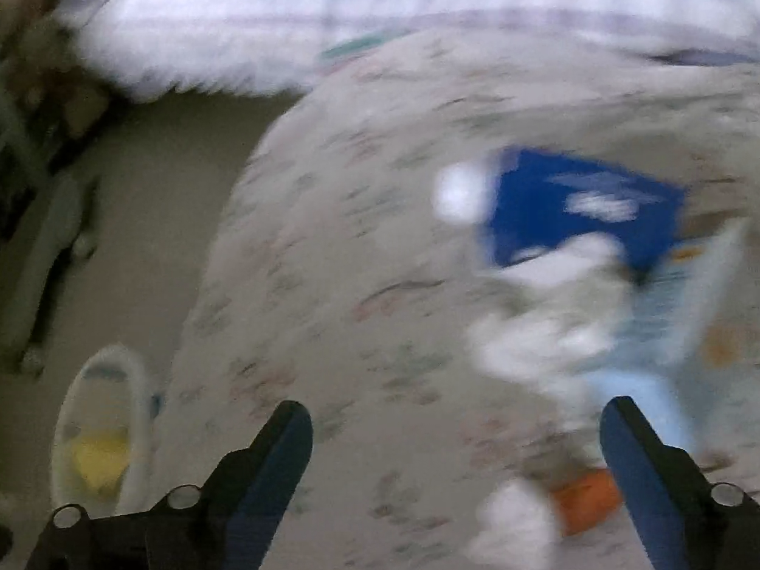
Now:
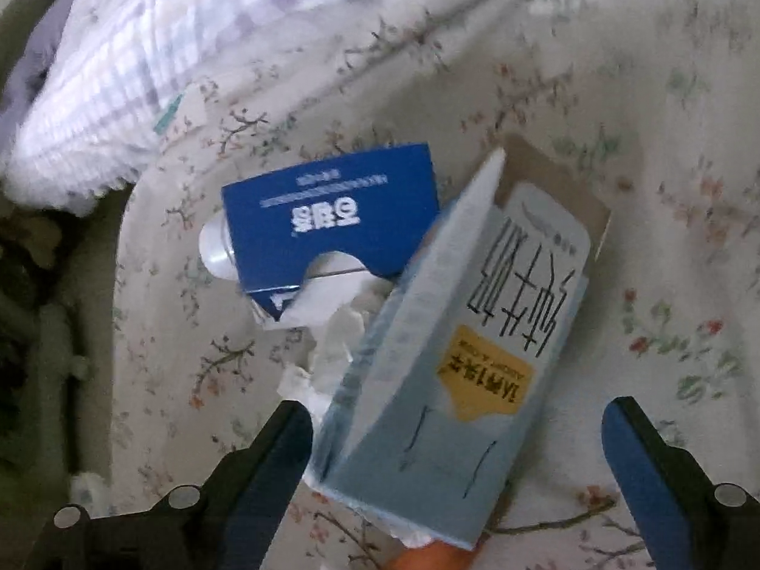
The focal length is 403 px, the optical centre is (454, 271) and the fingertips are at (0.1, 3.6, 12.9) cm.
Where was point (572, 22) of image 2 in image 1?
[747, 143]
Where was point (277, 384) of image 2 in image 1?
[469, 324]
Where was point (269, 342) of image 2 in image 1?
[467, 285]
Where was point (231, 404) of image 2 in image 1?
[405, 327]
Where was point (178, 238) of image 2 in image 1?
[352, 161]
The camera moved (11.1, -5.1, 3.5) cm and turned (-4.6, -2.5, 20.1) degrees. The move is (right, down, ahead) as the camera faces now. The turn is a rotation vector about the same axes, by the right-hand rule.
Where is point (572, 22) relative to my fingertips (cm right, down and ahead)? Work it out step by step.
In image 1: (747, 143)
Lens distortion: too large to triangulate
Depth ≈ 17.0 cm
Right of the camera ≈ 6.0 cm
Down from the camera ≈ -12.6 cm
Offset = (right, down, depth) - fingertips = (6.0, -12.6, 17.0) - (0.1, 3.6, 12.9) = (5.9, -16.2, 4.1) cm
Between the fingers? no
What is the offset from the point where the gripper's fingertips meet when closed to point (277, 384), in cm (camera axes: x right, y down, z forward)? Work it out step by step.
In image 1: (469, 324)
Lens distortion: too large to triangulate
Depth ≈ 17.5 cm
Right of the camera ≈ -8.5 cm
Down from the camera ≈ 5.4 cm
Offset = (right, down, depth) - fingertips = (-8.5, 5.4, 17.5) - (0.1, 3.6, 12.9) = (-8.6, 1.8, 4.6) cm
Between the fingers? no
